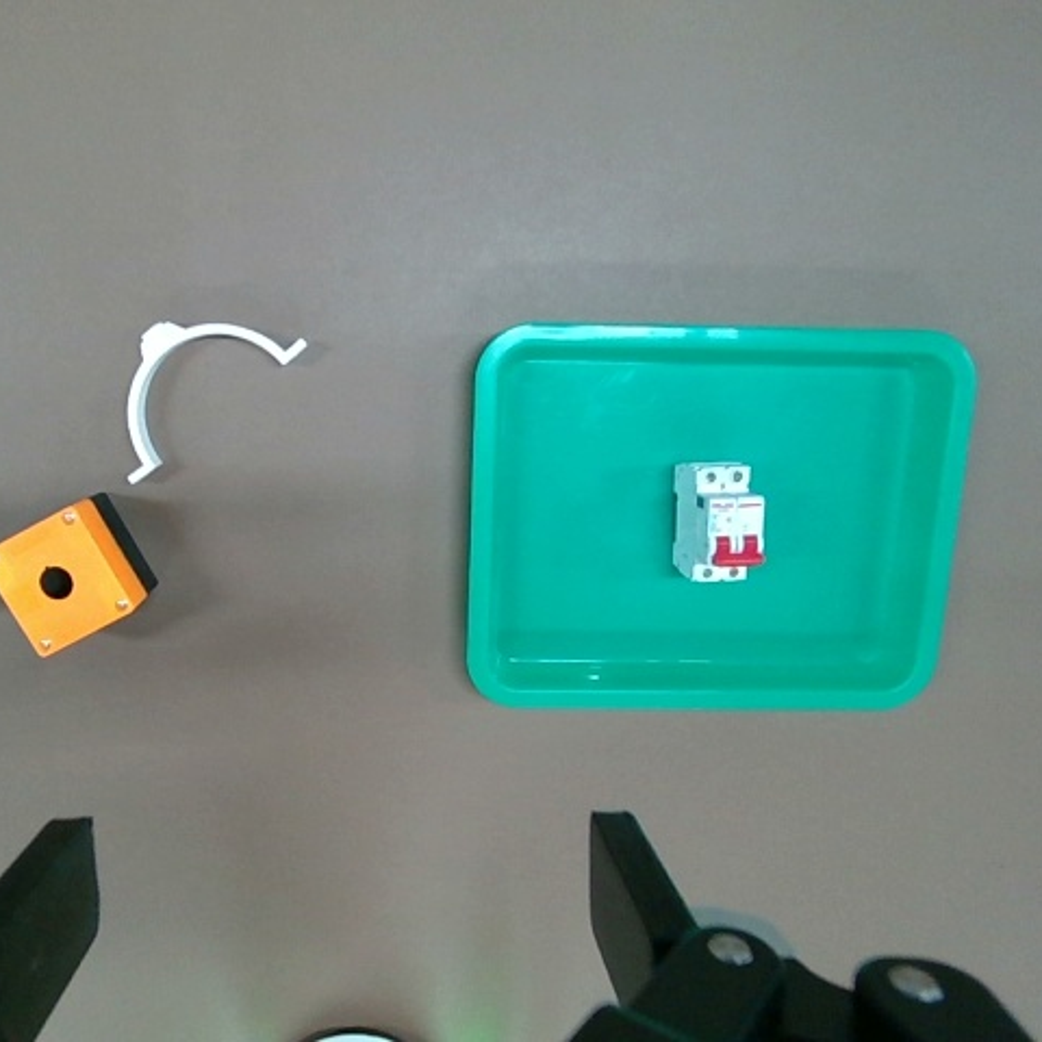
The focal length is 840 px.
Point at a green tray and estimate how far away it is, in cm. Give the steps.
Location: (849, 422)
Endpoints: (471, 515), (955, 521)
Apparent span = sqrt((955 - 471)**2 + (521 - 515)**2) = 484 px
Real span ~ 32.7 cm
Distance = focal length * real span / apparent span = 840 * 32.7 / 484 = 56.8 cm
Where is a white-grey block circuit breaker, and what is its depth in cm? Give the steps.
Location: (719, 537)
Endpoints: (719, 463), (719, 580)
Apparent span = 580 - 463 = 117 px
Real span ~ 7.6 cm
Distance = focal length * real span / apparent span = 840 * 7.6 / 117 = 54.6 cm
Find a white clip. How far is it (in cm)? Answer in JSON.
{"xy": [163, 337], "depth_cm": 55.2}
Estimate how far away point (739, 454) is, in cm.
58.2
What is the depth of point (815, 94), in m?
0.535
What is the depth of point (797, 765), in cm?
62.9
